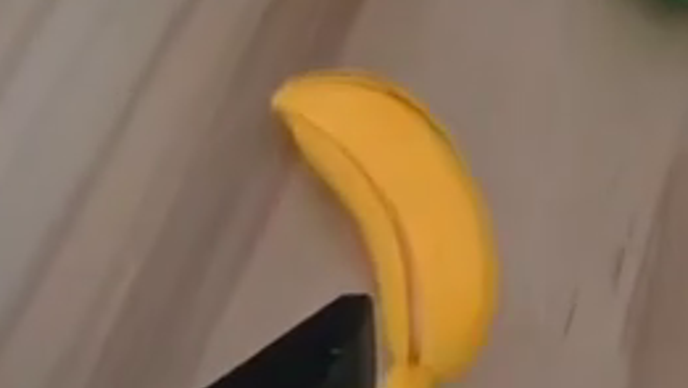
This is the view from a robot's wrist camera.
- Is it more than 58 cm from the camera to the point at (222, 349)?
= nope
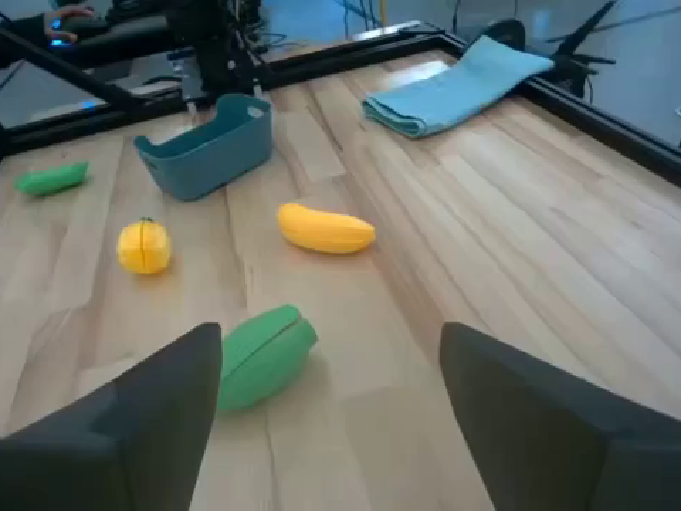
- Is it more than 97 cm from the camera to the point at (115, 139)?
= nope
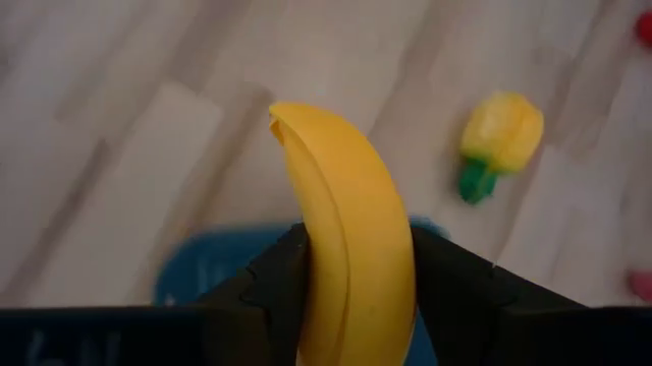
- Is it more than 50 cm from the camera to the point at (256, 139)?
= nope
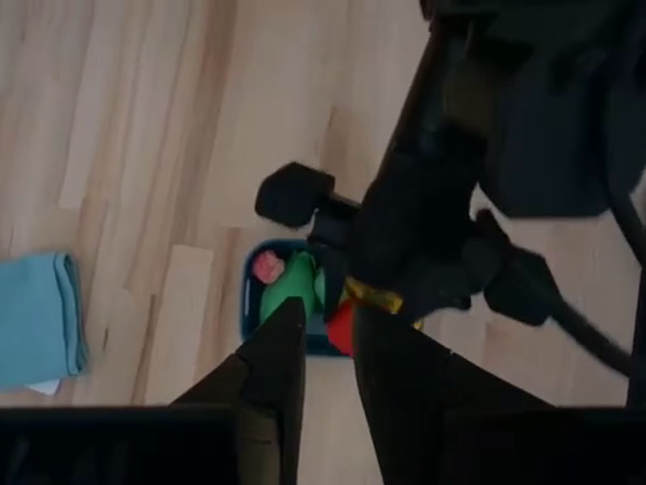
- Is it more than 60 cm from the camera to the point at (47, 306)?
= nope
